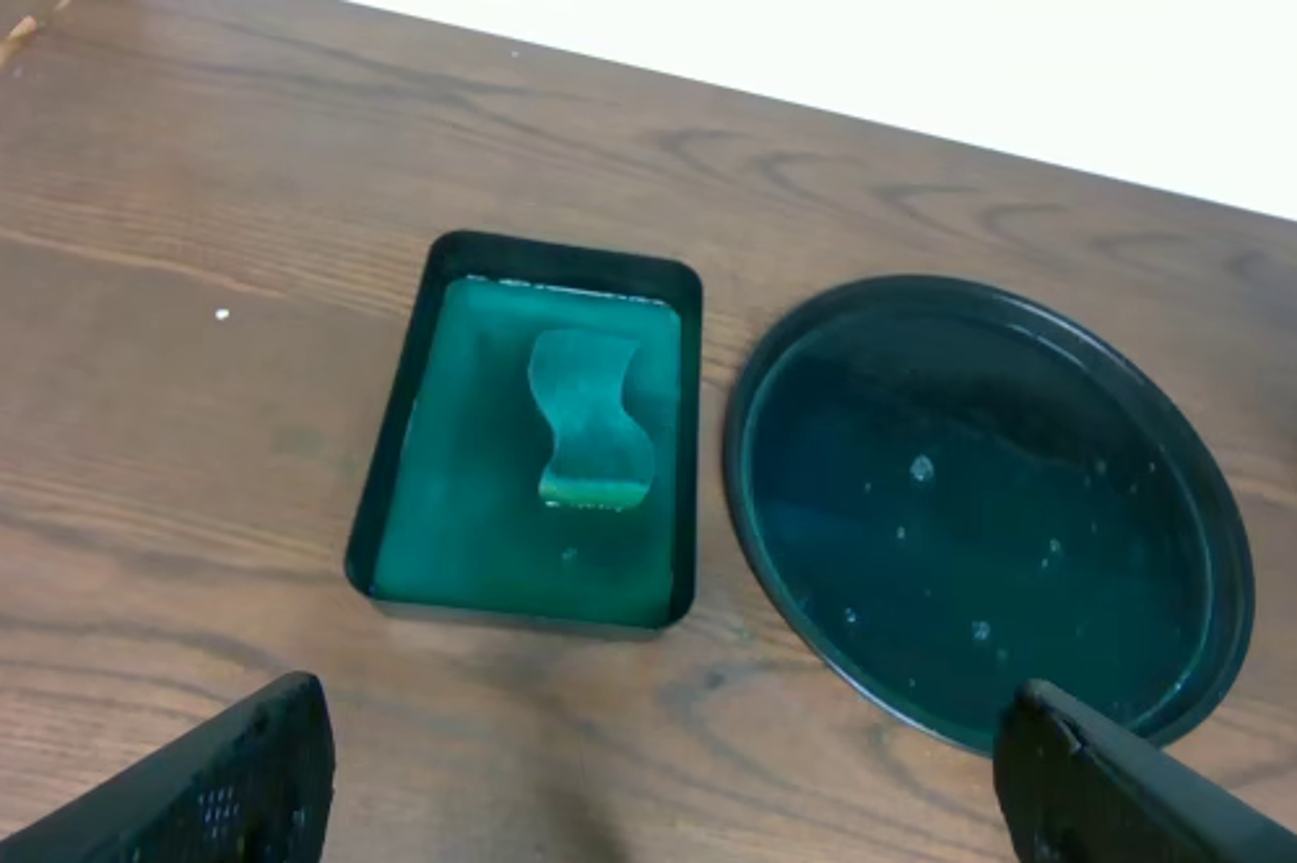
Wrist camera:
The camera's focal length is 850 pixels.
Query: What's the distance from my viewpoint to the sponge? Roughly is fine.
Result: About 21 inches
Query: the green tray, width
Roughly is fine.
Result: About 8 inches
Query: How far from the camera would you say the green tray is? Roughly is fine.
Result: About 19 inches
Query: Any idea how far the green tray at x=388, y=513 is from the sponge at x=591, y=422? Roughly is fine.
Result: About 5 inches
